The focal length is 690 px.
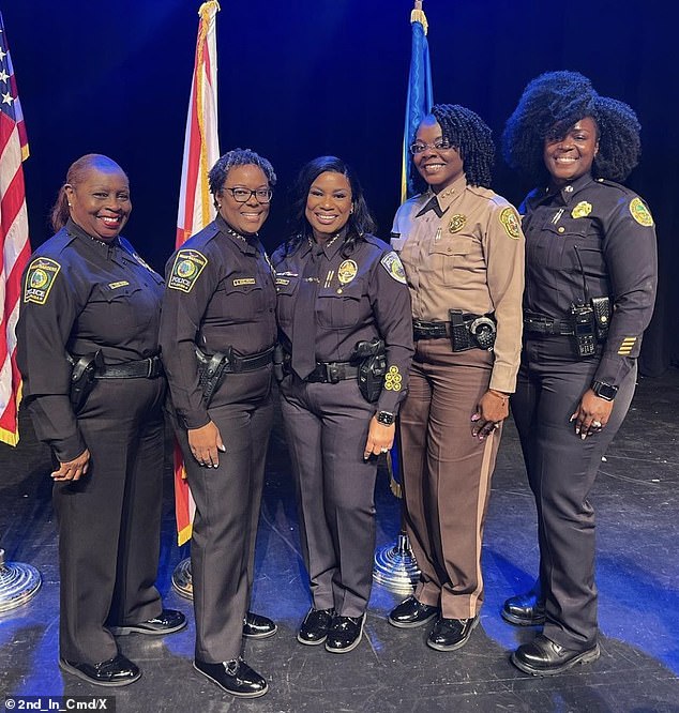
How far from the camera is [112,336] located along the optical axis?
1992 mm

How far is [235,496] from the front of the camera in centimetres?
206

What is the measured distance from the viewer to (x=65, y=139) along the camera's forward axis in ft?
19.0

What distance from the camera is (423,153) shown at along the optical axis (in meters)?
2.29

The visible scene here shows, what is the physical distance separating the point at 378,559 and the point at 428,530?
0.45 metres

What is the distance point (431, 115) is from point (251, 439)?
1.22 m

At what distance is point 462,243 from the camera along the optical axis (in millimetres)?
2209

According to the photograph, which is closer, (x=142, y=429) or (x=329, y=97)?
(x=142, y=429)

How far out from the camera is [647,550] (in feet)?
9.91

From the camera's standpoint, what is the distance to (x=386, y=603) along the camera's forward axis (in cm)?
260

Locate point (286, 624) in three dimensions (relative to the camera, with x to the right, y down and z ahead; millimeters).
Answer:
(-189, 957, 2449)

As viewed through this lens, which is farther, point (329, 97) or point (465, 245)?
point (329, 97)

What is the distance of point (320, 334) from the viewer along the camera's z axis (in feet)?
7.05

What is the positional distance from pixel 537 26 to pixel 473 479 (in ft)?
16.8

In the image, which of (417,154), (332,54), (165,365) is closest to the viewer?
(165,365)

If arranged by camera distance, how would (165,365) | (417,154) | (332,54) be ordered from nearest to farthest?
(165,365), (417,154), (332,54)

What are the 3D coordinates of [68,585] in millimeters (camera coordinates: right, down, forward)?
(-829, 698, 2096)

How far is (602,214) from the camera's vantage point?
6.86 ft

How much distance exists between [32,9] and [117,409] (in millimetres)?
4731

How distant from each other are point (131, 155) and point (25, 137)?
10.6ft

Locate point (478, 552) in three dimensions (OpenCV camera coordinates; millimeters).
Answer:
(474, 672, 2346)

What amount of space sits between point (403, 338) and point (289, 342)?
364mm

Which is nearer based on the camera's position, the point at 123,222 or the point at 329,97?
the point at 123,222
